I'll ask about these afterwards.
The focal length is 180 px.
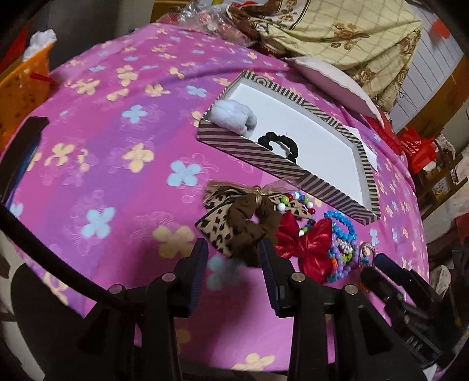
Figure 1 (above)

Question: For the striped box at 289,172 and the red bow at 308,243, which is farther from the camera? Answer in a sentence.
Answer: It would be the striped box.

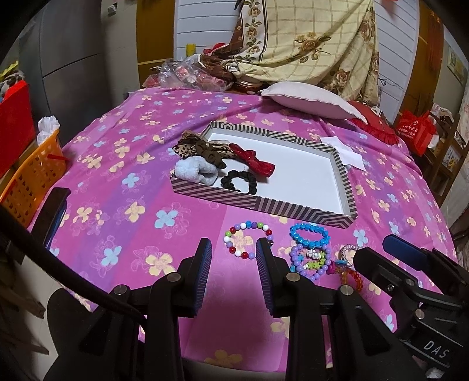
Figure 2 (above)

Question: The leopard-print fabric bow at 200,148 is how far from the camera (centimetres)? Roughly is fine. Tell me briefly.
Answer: Close to 32 cm.

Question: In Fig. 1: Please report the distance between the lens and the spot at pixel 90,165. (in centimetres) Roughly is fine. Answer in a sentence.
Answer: That's 16 cm.

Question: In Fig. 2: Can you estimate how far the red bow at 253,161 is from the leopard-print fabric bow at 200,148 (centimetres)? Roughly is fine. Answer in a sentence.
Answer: They're about 10 cm apart.

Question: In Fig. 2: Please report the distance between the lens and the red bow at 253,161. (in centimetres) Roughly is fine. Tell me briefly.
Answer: 33 cm.

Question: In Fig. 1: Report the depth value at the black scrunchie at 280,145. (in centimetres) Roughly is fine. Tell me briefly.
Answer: Close to 28 cm.

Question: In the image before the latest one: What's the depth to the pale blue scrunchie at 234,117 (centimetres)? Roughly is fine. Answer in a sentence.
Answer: It's 18 cm away.

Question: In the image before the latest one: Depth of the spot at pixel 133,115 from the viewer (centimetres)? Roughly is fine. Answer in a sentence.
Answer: That's 21 cm.

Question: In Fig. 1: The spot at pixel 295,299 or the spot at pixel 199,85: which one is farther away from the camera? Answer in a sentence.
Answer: I think the spot at pixel 199,85.

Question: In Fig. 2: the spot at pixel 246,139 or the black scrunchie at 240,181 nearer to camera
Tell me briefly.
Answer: Should be the black scrunchie at 240,181.

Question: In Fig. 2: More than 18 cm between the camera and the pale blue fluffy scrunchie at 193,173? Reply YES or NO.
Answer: YES

